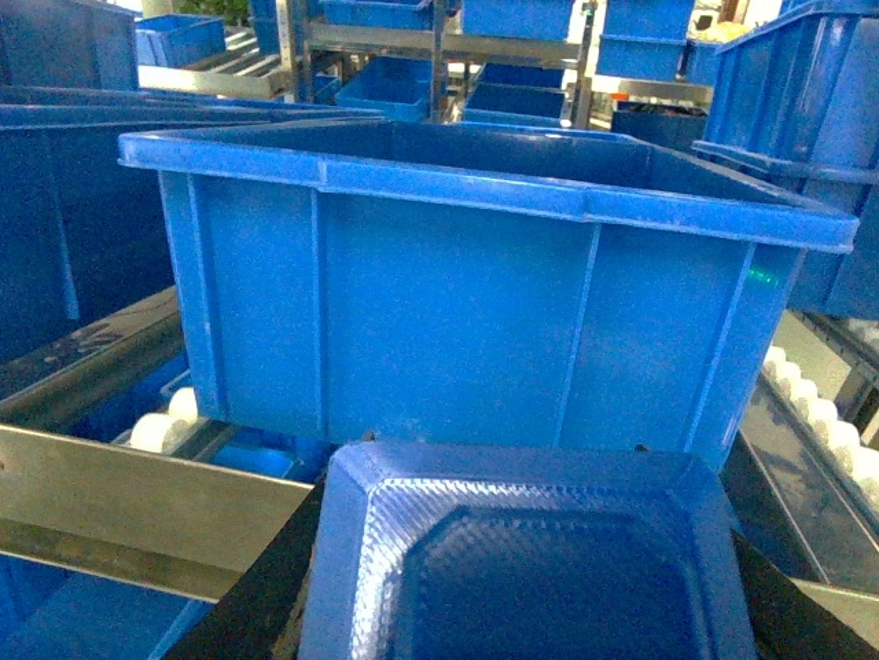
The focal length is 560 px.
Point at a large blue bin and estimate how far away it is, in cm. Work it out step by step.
Position in the image: (464, 282)
Opposite edges: (174, 267), (783, 309)
Apparent size = sqrt((783 - 174)**2 + (309 - 267)**2) = 610 px
True size ~ 30.3 cm
Distance from the camera = focal length * true size / apparent size = 560 * 30.3 / 610 = 27.8 cm
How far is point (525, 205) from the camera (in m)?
0.234
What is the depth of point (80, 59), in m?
0.959
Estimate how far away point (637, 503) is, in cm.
6.6
